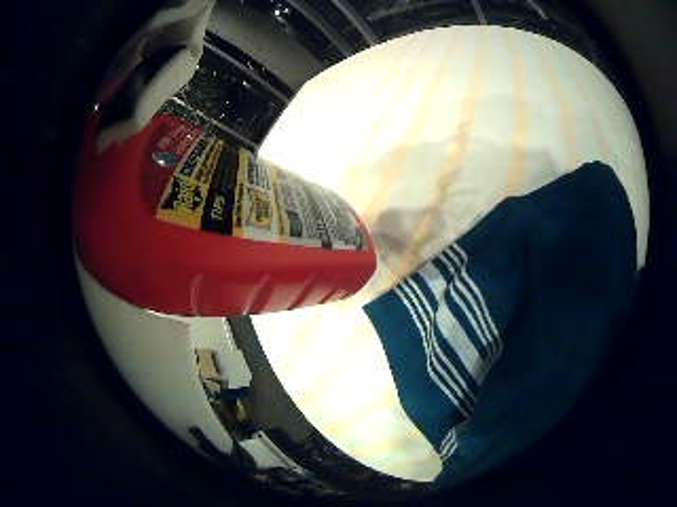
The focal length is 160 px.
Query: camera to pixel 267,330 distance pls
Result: ~23.2 centimeters
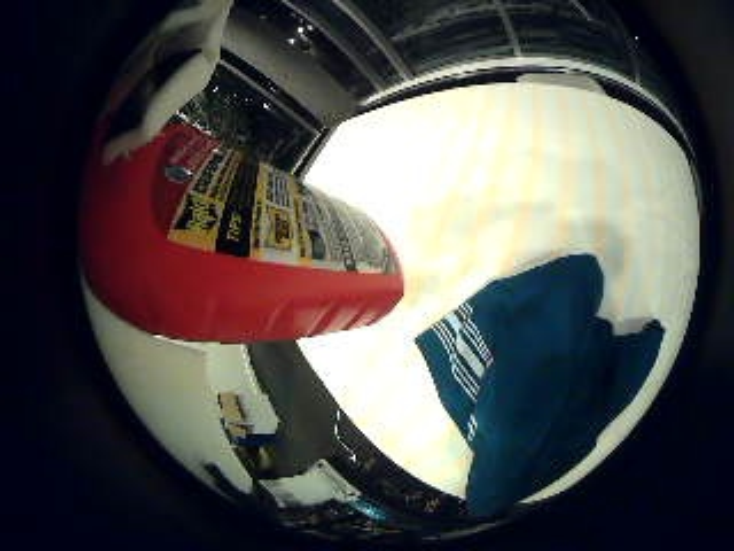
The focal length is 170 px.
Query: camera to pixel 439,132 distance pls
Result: ~45.0 centimeters
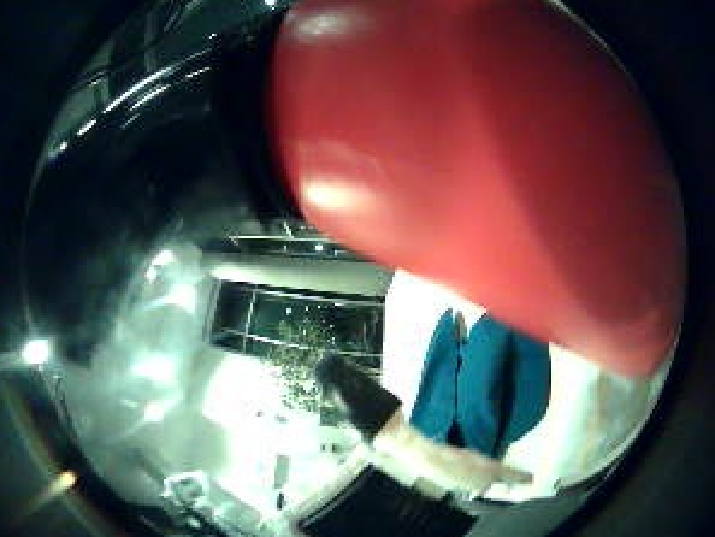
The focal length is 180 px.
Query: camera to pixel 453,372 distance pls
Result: ~24.5 centimeters
